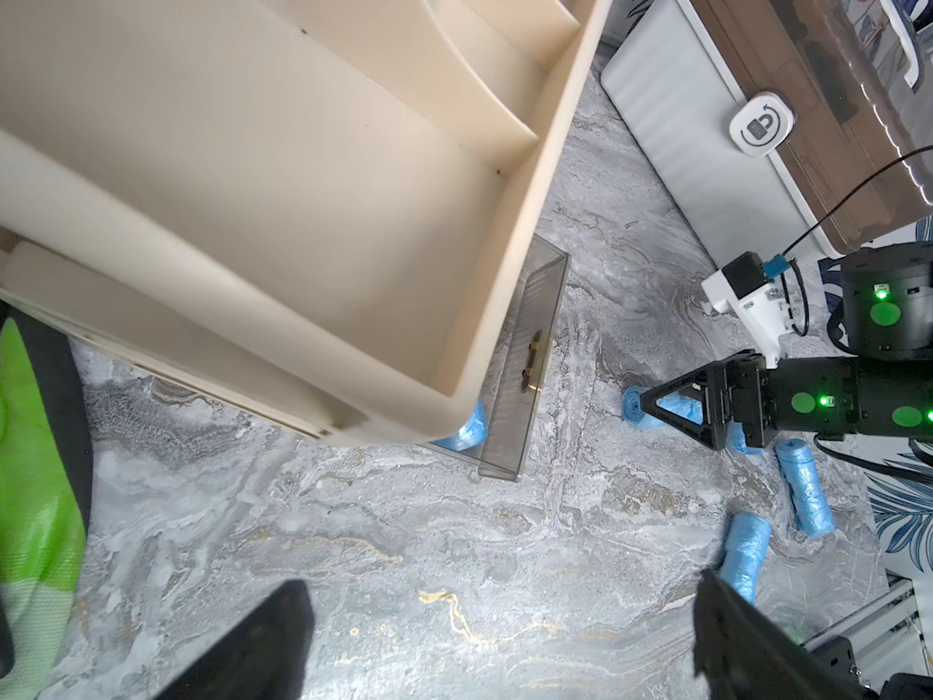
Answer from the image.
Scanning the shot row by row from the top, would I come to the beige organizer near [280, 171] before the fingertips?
Yep.

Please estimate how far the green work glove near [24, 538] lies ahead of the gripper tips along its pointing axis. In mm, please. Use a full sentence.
The forward offset of the green work glove near [24, 538] from the gripper's fingertips along the approach axis is 107mm.

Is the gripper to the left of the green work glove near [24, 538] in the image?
Nope

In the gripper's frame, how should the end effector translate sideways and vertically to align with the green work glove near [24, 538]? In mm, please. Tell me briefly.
You'd move 265mm to the left and 100mm down.

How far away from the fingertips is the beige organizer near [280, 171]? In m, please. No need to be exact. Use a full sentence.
The gap from the gripper tips to the beige organizer near [280, 171] is around 0.13m.

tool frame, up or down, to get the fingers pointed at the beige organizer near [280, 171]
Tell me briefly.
It's up.

